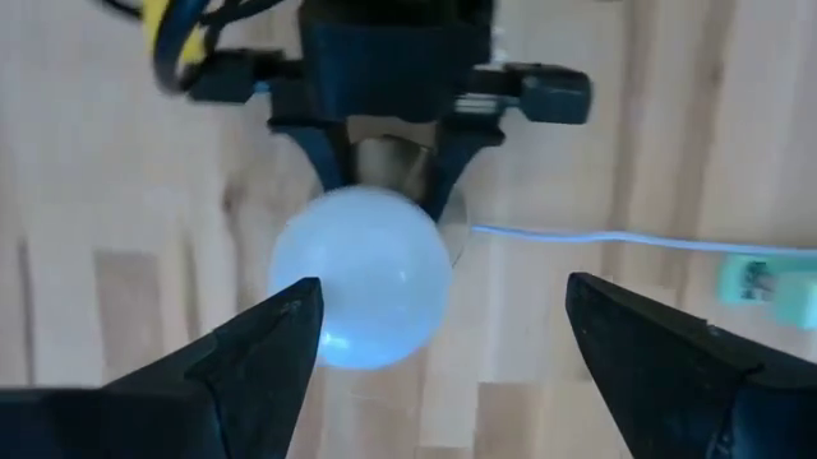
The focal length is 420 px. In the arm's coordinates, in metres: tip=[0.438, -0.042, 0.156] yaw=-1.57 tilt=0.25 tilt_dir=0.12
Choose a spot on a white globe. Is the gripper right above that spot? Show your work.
White globe: pixel (361, 241)
Where the gripper would land: (441, 274)
Gap right in the picture: about -0.025 m
Gap up in the picture: about 0.012 m
Picture right, in the arm's axes = (cos(yaw), sin(yaw)) = (cos(-1.57), sin(-1.57)) = (0.001, -1.000)
Picture up, in the arm's axes = (-sin(yaw), cos(yaw)) = (1.000, 0.001)
Move = gap right * picture right + gap up * picture up = -0.025 * (0.001, -1.000) + 0.012 * (1.000, 0.001) = (0.012, 0.025) m
New position = tip + move = (0.438, -0.042) + (0.012, 0.025) = (0.450, -0.017) m
Distance to move = sqrt(0.012^2 + 0.025^2) = 0.028 m
Lined up (within 0.02 m)? 0.028 >= 0.02, so no
